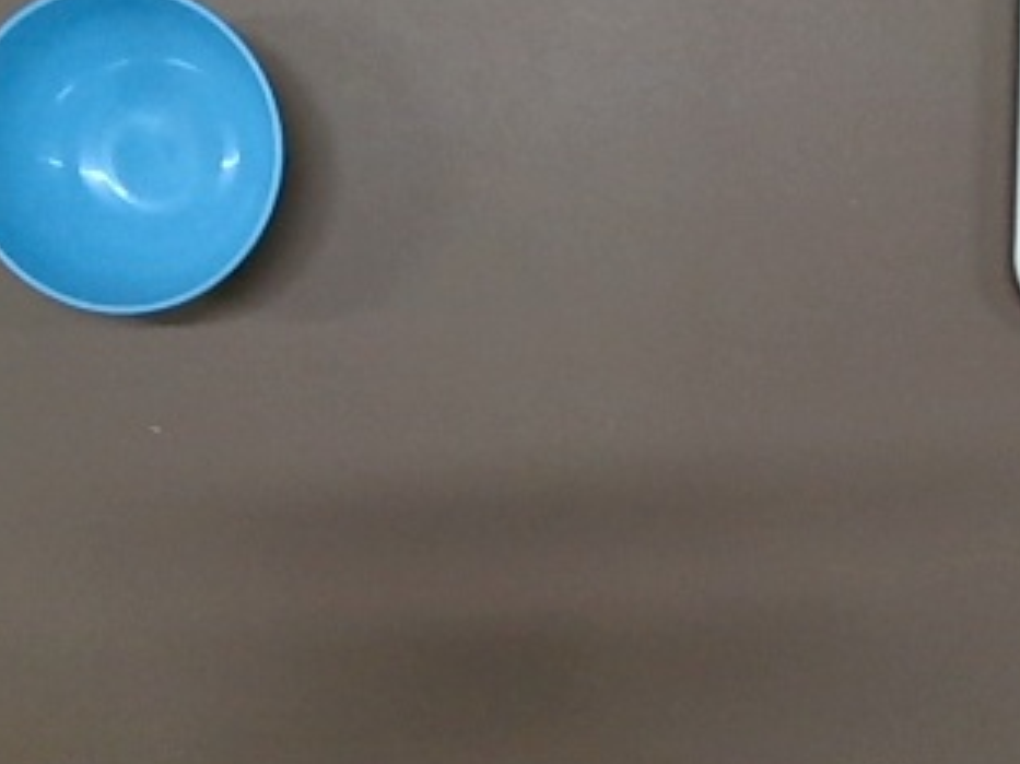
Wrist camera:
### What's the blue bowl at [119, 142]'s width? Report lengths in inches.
5.3

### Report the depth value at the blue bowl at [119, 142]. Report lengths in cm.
55.6

